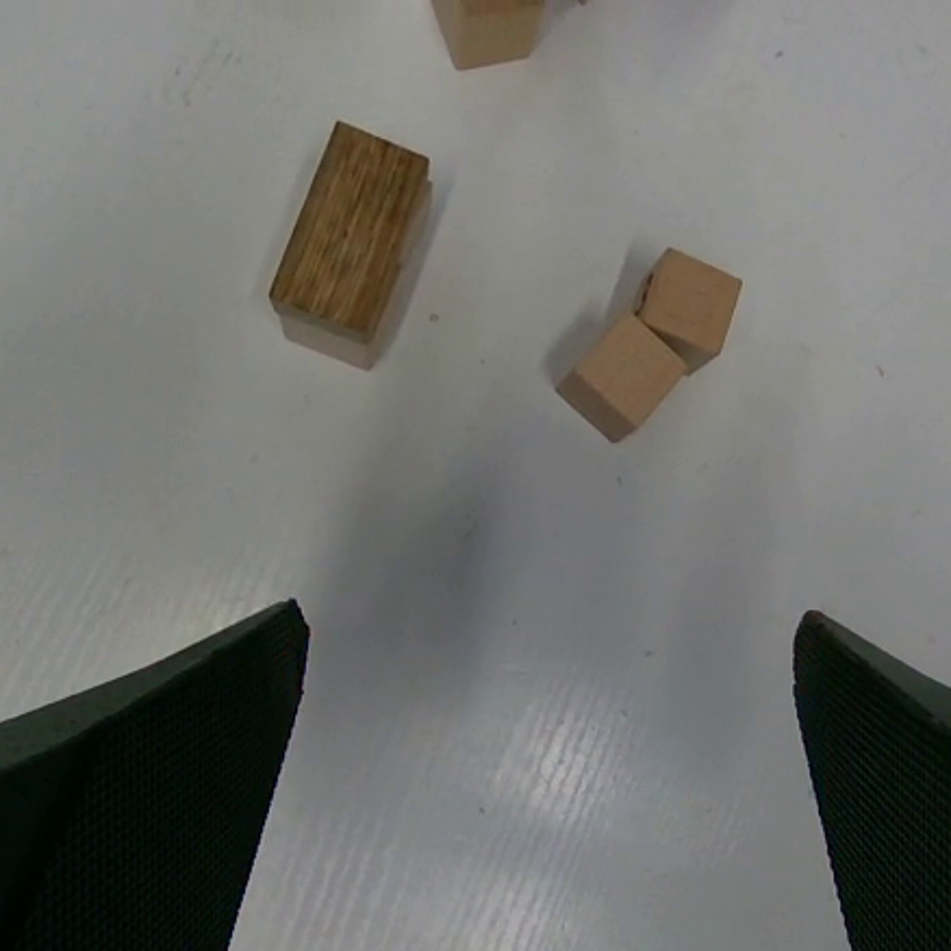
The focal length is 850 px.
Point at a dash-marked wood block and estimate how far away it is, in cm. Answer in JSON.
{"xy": [361, 218], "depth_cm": 25.3}
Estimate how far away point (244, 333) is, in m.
0.284
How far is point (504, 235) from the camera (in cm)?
30.9
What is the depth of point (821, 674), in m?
0.132
